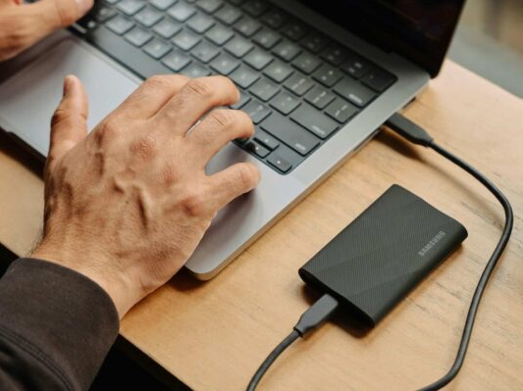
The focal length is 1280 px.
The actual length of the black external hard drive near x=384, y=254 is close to 8.4 centimeters.
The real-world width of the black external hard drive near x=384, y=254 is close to 5.2 centimeters.
